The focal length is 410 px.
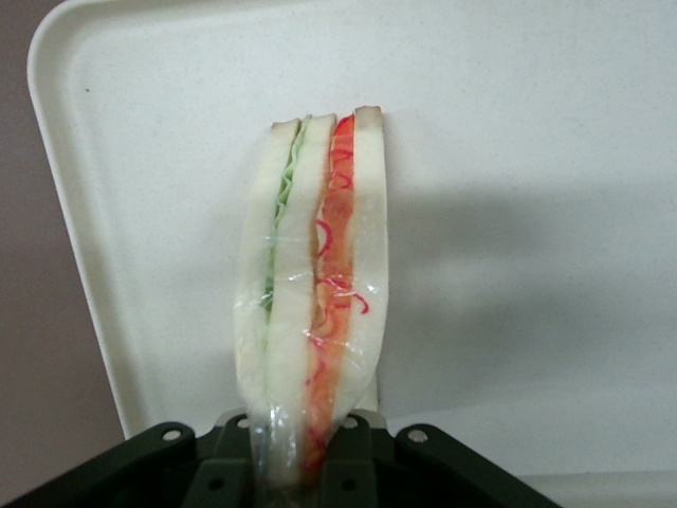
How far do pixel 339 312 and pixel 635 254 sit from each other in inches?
5.81

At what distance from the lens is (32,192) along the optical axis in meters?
0.20

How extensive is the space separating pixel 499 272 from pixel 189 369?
16.3 cm

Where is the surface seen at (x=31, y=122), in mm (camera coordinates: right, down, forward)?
(-143, -63, 189)

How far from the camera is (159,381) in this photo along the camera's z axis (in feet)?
0.71

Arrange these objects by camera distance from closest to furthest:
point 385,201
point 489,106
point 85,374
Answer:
point 385,201 < point 489,106 < point 85,374

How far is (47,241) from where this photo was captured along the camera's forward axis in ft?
0.67

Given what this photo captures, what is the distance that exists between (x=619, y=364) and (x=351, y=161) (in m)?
0.16

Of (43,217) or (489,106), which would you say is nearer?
(489,106)

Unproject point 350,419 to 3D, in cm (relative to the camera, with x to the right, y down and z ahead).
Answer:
(0.3, 4.6, 11.8)

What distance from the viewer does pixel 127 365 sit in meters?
0.21

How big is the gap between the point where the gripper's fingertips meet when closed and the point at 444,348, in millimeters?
73

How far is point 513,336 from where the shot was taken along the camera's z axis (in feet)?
0.65

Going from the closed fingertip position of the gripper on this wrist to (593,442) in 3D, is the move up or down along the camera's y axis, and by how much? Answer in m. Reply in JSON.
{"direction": "down", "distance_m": 0.041}

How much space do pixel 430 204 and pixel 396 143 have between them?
0.102 ft

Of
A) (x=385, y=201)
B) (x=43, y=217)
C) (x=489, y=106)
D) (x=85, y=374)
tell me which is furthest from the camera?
(x=85, y=374)

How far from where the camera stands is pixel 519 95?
171 mm

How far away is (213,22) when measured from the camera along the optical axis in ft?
0.56

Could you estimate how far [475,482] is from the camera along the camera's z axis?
92 millimetres

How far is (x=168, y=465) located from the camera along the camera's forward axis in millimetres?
104

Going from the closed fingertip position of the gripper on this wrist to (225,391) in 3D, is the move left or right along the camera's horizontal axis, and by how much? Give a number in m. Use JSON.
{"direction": "left", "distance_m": 0.049}

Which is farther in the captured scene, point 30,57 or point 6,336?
point 6,336

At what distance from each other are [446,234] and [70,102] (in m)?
0.18

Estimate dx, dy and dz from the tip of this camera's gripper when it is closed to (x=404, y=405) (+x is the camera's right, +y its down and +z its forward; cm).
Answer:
(4.5, 2.3, 4.7)

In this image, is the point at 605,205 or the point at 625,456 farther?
the point at 625,456

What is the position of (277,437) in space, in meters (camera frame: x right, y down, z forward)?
(-0.017, 0.047, 0.109)

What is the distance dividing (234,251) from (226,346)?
1.99 inches
